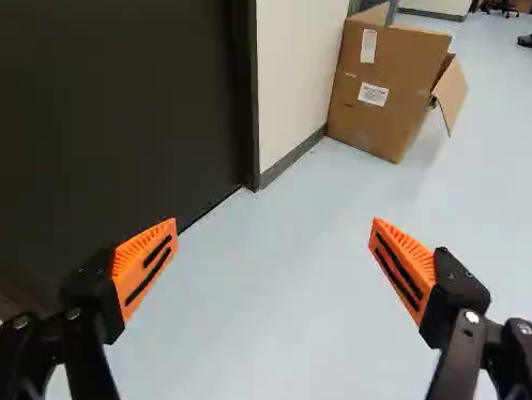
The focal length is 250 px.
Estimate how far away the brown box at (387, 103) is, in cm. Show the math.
Physical span ≈ 66.7 cm
Opposite edges: (369, 151), (416, 29)
Span in pixels = √((416 - 369)² + (151 - 29)²) = 131 px
Distance from the camera = focal length · physical span / span in pixels = 250 · 66.7 / 131 = 127.3 cm
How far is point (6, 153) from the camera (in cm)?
54.9
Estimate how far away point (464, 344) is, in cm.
9.3
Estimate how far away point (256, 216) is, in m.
1.149
